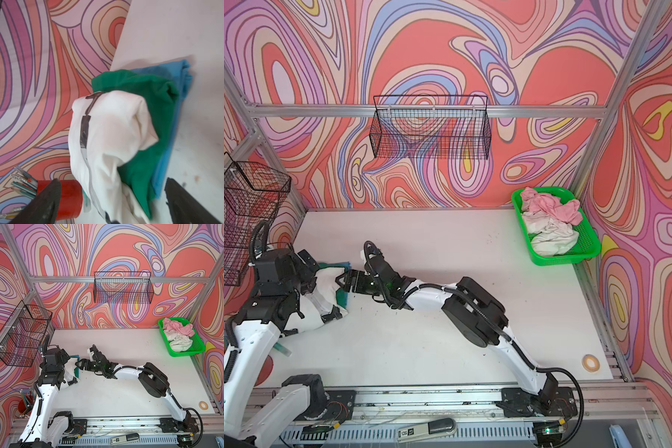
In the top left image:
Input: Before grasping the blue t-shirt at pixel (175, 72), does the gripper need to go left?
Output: no
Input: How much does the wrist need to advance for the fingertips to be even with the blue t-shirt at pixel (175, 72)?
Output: The blue t-shirt at pixel (175, 72) is 115 millimetres ahead.
